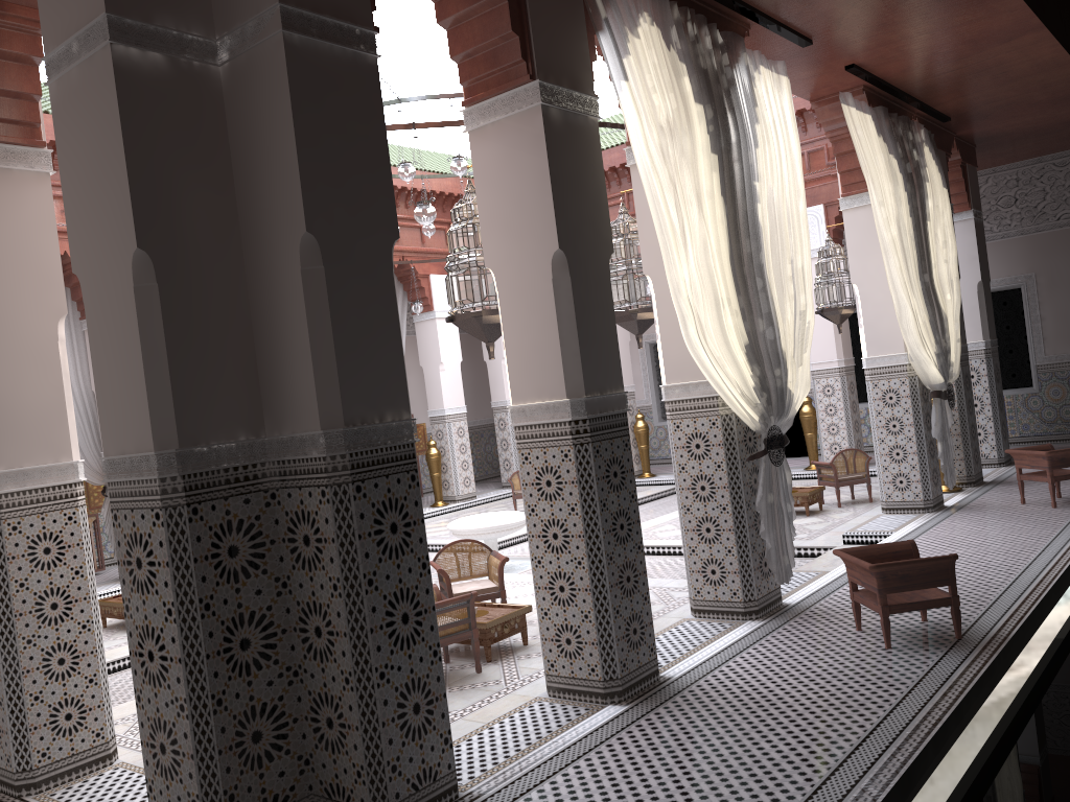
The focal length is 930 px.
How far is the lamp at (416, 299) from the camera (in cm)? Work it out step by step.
Endpoints: (413, 265), (414, 315)
Real span ≈ 33.3 cm
Span in pixels = √((414 − 413)² + (315 − 265)²) = 50 px
Distance = focal length × real span ÷ span in pixels = 930 × 33.3 ÷ 50 = 619.4 cm
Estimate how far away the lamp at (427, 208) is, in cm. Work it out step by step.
Endpoints: (422, 179), (428, 238)
Real span ≈ 34.8 cm
Span in pixels = √((428 − 422)² + (238 − 179)²) = 59 px
Distance = focal length × real span ÷ span in pixels = 930 × 34.8 ÷ 59 = 548.5 cm
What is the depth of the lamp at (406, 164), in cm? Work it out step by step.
Endpoints: (404, 123), (407, 186)
Real span ≈ 27.4 cm
Span in pixels = √((407 − 404)² + (186 − 123)²) = 63 px
Distance = focal length × real span ÷ span in pixels = 930 × 27.4 ÷ 63 = 404.5 cm
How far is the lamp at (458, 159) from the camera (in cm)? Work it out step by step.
Endpoints: (454, 120), (461, 179)
Real span ≈ 25.8 cm
Span in pixels = √((461 − 454)² + (179 − 120)²) = 59 px
Distance = focal length × real span ÷ span in pixels = 930 × 25.8 ÷ 59 = 406.7 cm
